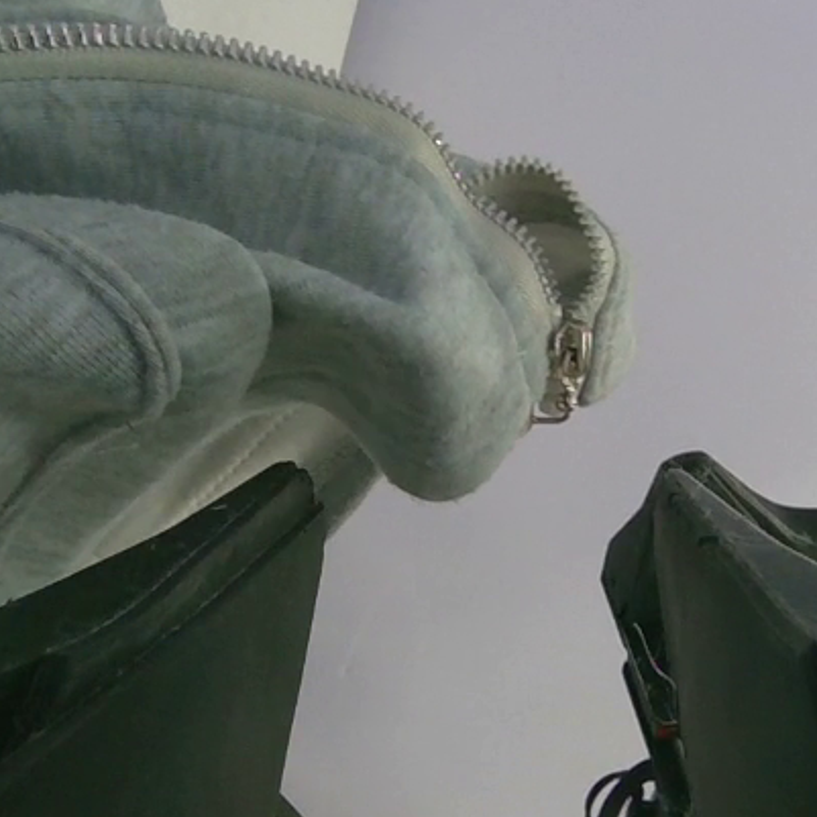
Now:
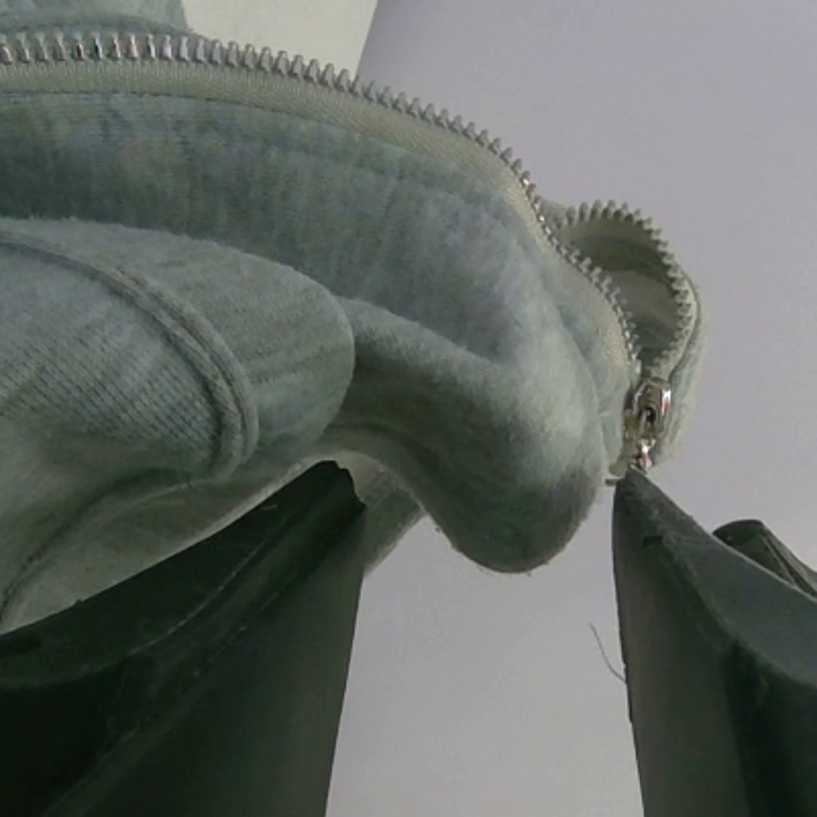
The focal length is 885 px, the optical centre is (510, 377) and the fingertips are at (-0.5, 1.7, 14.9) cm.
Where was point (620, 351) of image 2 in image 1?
[537, 295]
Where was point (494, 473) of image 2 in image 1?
[410, 407]
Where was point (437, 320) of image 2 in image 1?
[352, 270]
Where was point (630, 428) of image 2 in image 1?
[555, 368]
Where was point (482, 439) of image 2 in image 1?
[397, 375]
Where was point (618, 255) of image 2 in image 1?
[538, 208]
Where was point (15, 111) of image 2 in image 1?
out of view
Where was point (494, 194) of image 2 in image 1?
[405, 154]
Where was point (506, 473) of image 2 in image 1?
[420, 406]
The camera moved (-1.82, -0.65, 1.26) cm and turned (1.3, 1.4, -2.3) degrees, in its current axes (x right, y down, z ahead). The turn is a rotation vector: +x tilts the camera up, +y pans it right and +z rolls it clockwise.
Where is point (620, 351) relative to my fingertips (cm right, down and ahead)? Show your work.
Match in image 1: (537, 295)
Lens distortion: small
Corrected for the turn = (537, 295) rotated by (-1.3, -1.4, 2.3) degrees = (518, 316)
Disparity in x = 518 - 620 = -102 px
Pixels from centre = 518 - 510 = 8 px
Depth = (focal length × move right - pixels from centre × move ahead) / disparity = (885 × (-1.82) - 8 × 1.26) / (-102) = (-1610.7 - 10.08) / (-102) = -1620.78 / (-102) = 15.9 cm
Right of the camera = (x - centre x) × depth / focal length = (620 - 510) × 15.9 / 885 = 2.0 cm
Down from the camera = (y - centre y) × depth / focal length = (351 - 377) × 15.9 / 885 = -0.5 cm
From the fingertips = (right, down, depth) - fingertips = (2.0, -0.5, 15.9) - (-0.5, 1.7, 14.9) = (2.5, -2.2, 1.0) cm
Would the fingertips close on that exact spot? no
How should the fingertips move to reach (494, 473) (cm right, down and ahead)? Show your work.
Match in image 1: (410, 407)
Lens distortion: small
Corrected for the turn = (410, 407) rotated by (-1.3, -1.4, 2.3) degrees = (386, 423)
Disparity in x = 386 - 494 = -108 px
Pixels from centre = 386 - 510 = -124 px
Depth = (focal length × move right - pixels from centre × move ahead) / disparity = (885 × (-1.82) - (-124) × 1.26) / (-108) = (-1610.7 - (-156.24)) / (-108) = -1454.46 / (-108) = 13.5 cm
Right of the camera = (x - centre x) × depth / focal length = (494 - 510) × 13.5 / 885 = -0.2 cm
Down from the camera = (y - centre y) × depth / focal length = (473 - 377) × 13.5 / 885 = 1.5 cm
From the fingertips = (right, down, depth) - fingertips = (-0.2, 1.5, 13.5) - (-0.5, 1.7, 14.9) = (0.3, -0.2, -1.4) cm
Would the fingertips close on that exact spot? maybe
